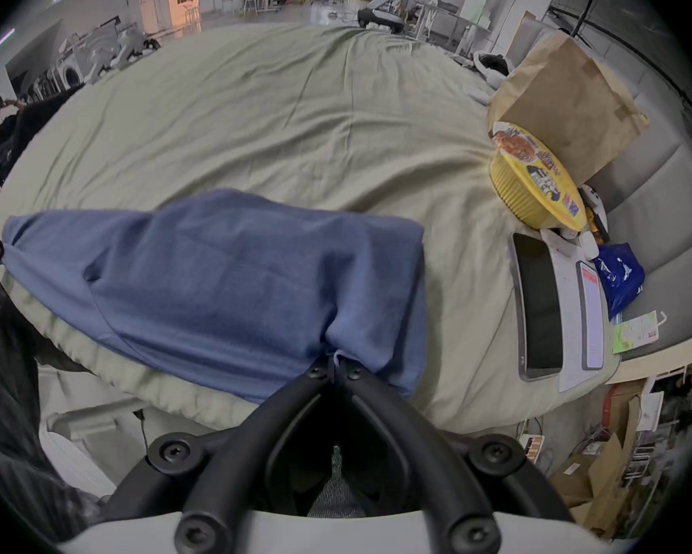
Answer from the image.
[request] Need to know if the spot at (x=294, y=395) is further from the camera than the spot at (x=518, y=388). Yes or no?
[reply] no
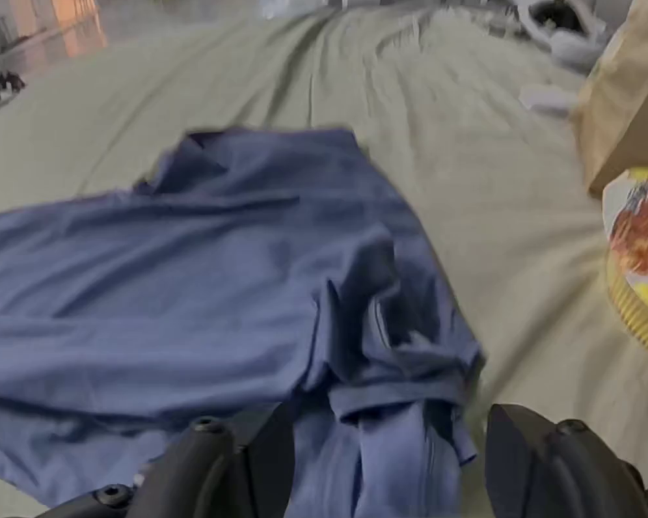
[request] Need to know if the spot at (x=243, y=302) is further from the camera than the spot at (x=357, y=122). Yes or no?
[reply] no
